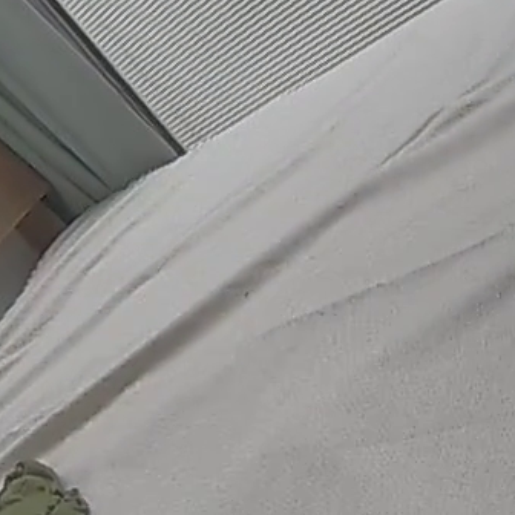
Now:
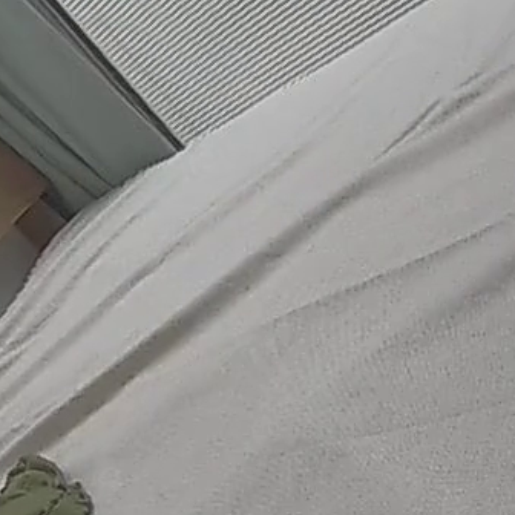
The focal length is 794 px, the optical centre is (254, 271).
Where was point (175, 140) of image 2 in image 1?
[177, 145]
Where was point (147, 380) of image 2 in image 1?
[146, 387]
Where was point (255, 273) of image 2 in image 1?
[255, 280]
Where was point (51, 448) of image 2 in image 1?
[48, 453]
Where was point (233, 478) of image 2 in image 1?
[231, 487]
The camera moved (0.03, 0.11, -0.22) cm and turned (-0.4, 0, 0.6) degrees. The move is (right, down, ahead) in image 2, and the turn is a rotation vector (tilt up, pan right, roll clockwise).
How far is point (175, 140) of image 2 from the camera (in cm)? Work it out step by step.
In image 1: (177, 145)
Lens distortion: small
With the camera's turn undone = (177, 145) rotated by (0.4, 0, -0.6) degrees = (176, 140)
Shift in x = 176 - 175 = 1 px, too small to triangulate
Estimated depth ≈ 145.7 cm
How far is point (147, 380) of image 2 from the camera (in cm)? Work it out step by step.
In image 1: (146, 387)
Lens distortion: small
With the camera's turn undone = (146, 387) rotated by (0.4, 0, -0.6) degrees = (147, 382)
Shift in y = 382 - 380 = 2 px, too small to triangulate
Estimated depth ≈ 66.3 cm
